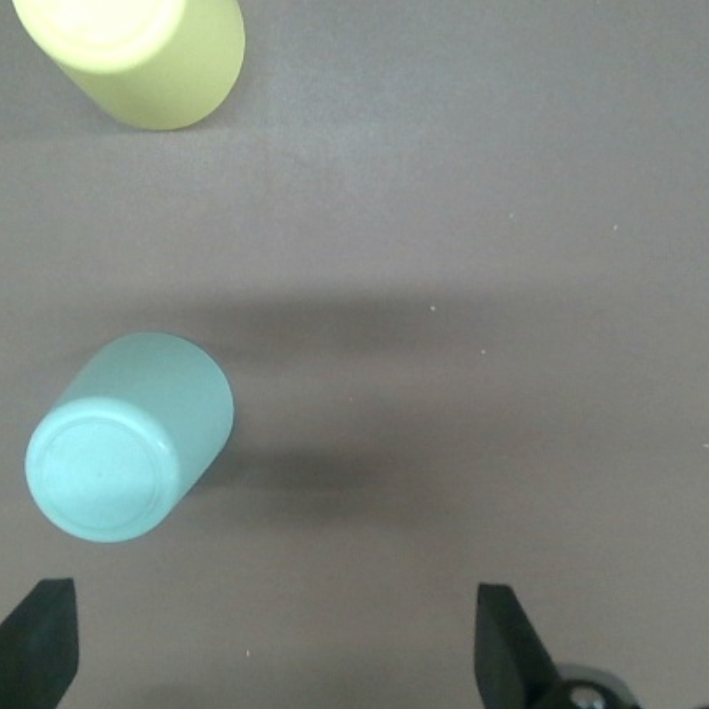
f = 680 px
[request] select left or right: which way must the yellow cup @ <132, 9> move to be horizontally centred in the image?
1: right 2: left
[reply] 1
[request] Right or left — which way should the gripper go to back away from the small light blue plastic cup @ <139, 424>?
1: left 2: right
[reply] 2
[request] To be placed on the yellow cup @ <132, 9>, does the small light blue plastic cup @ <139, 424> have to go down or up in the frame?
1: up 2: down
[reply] 1
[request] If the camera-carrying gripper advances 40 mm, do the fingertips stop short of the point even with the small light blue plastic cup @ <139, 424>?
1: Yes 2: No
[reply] 1
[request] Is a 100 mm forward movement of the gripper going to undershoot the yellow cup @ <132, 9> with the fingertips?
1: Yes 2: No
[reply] 2
